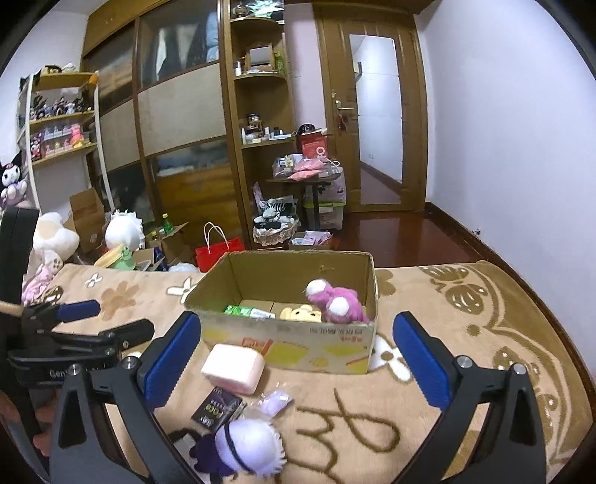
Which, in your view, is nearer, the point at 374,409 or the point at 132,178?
the point at 374,409

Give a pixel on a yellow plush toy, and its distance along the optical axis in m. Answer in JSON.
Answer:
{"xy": [302, 313], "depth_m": 0.329}

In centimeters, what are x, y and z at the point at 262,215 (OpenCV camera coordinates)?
(-22.4, -21.0, 149.1)

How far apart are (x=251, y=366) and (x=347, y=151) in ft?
6.03

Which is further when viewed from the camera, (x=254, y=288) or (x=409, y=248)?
(x=409, y=248)

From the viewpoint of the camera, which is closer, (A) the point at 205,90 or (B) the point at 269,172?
(A) the point at 205,90

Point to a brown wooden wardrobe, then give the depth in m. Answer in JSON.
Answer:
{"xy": [179, 123], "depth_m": 1.145}

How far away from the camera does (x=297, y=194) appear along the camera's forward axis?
5.277 feet

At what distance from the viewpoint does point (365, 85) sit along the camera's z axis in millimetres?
1522

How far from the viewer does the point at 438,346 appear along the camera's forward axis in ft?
0.24

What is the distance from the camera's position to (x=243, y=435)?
0.559 ft

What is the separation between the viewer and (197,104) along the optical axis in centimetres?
109.3

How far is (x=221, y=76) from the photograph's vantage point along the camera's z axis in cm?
100.8

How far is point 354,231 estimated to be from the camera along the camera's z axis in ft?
5.75

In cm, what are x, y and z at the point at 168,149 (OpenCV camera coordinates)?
(-82.9, -63.5, 122.1)

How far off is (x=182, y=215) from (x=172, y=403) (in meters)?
1.50

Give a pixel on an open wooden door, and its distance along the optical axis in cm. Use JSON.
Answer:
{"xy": [376, 119], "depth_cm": 165.6}

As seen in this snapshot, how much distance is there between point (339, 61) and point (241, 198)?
1393 millimetres

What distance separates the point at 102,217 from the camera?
0.91 metres

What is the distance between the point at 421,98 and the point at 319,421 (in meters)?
2.23
